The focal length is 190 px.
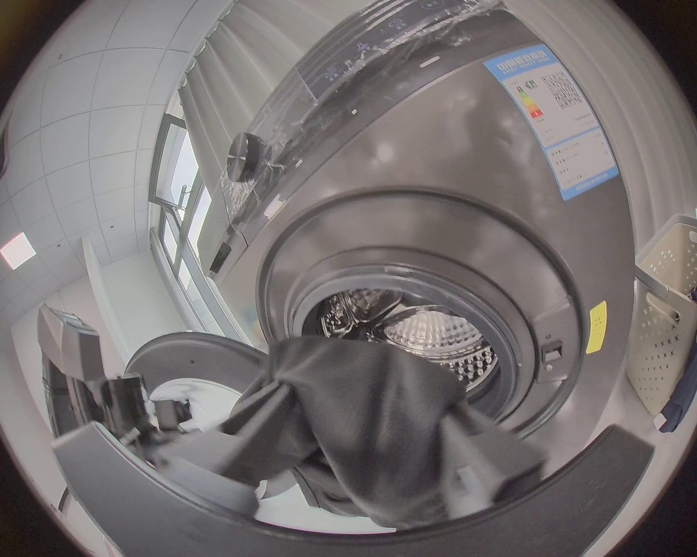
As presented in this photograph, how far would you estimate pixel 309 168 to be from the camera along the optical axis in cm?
15.8

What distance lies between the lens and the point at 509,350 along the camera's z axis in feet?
0.457

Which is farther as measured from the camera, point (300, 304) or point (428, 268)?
point (300, 304)

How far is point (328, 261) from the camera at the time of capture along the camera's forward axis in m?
0.207

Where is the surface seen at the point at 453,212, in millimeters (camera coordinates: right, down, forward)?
(79, -50, 127)

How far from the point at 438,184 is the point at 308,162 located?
0.376ft

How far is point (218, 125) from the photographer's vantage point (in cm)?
81.6

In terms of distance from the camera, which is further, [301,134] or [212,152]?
[212,152]

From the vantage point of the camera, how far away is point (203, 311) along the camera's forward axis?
2492 mm

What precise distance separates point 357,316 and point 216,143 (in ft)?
4.376

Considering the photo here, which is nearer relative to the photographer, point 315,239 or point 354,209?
point 354,209

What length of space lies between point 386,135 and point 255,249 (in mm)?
211

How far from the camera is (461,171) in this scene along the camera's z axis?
4.30 inches

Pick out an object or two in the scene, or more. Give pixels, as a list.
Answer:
- cloth [363, 413]

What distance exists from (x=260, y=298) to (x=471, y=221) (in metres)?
0.305

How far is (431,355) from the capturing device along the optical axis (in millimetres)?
520

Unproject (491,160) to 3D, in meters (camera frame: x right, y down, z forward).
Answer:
(0.098, -0.081, 0.096)

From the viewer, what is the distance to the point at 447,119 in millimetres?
97
